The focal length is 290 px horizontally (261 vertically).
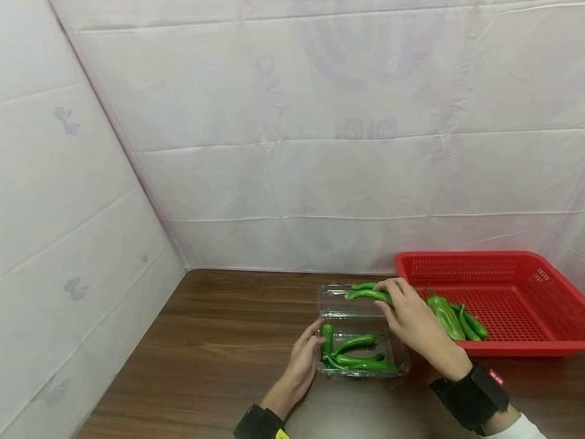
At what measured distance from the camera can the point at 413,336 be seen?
401 millimetres

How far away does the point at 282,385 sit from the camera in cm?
48.6

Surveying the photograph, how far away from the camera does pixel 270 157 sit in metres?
0.577

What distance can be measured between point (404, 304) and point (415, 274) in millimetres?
281

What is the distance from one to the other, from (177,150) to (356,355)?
57.7 centimetres

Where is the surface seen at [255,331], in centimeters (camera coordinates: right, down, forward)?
(-8.1, 27.5, 64.6)

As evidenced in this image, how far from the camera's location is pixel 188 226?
73.8 centimetres

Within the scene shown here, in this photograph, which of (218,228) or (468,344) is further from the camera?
(218,228)

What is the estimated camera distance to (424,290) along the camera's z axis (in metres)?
0.691

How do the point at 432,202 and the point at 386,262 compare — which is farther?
the point at 386,262

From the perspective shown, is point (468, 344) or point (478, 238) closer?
point (468, 344)

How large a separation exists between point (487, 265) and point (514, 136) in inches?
13.66

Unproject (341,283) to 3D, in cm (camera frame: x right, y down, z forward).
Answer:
(13.3, 18.9, 75.8)

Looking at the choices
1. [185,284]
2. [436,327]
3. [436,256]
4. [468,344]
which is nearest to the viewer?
[436,327]

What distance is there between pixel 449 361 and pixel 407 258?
1.088 feet

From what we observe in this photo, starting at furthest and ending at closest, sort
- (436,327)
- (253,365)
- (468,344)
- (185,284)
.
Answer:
(185,284) > (253,365) > (468,344) > (436,327)

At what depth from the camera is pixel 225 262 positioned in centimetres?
81.9

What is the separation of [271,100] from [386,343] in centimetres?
57.5

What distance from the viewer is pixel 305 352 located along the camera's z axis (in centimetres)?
52.4

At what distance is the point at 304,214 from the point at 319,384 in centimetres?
37.9

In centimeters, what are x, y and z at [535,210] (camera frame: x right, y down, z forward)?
(52.8, -2.1, 58.4)

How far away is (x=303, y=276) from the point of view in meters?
0.797

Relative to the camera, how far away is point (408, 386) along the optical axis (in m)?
0.531
